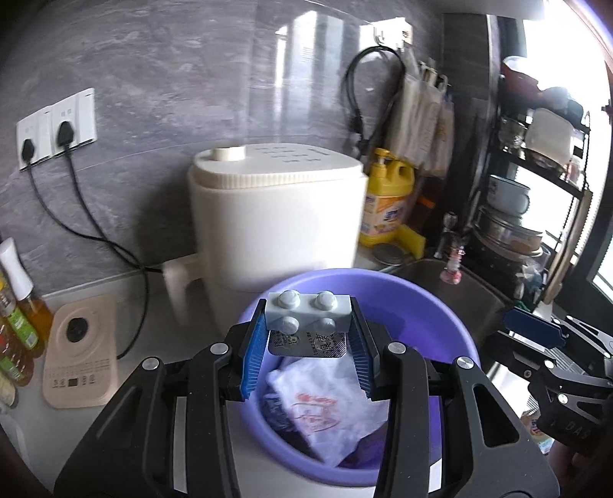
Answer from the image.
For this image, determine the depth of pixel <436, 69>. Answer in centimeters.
About 47.7 centimeters
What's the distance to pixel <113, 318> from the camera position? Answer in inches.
About 11.2 inches
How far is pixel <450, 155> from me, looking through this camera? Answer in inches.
About 20.7 inches
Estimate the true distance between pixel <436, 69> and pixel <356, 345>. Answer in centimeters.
About 78.5 centimeters
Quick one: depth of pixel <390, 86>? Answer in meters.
About 0.446 meters
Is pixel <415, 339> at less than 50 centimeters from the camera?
Yep
